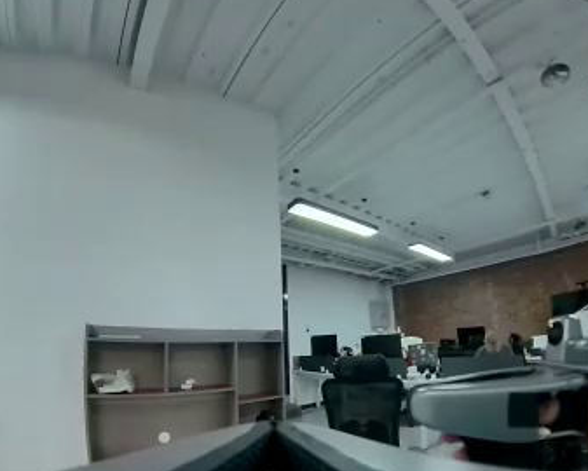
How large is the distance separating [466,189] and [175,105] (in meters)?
3.09

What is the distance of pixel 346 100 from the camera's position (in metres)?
1.91

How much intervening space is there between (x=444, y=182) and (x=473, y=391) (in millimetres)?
3229

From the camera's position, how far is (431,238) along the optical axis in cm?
430.6

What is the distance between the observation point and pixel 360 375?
1.49 m

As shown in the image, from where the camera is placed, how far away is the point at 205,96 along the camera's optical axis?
1.67 m

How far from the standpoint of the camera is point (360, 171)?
271.5 cm

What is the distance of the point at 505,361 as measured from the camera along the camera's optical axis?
6.022ft

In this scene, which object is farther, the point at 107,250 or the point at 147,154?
the point at 147,154

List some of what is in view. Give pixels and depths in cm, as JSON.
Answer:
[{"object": "shelf", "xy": [182, 393], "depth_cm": 85.5}]

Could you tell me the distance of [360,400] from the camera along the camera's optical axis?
4.596 feet

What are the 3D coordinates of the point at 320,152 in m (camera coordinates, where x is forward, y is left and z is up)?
(2.452, -0.241, 0.764)

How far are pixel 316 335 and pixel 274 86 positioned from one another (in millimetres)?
3389

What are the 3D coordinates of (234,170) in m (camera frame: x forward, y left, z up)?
(1.587, 0.351, 0.402)

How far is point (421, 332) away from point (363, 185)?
139.97 inches

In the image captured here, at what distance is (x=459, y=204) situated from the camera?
128.15 inches

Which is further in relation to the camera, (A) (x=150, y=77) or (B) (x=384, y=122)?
(B) (x=384, y=122)

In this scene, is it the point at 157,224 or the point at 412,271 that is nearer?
the point at 157,224
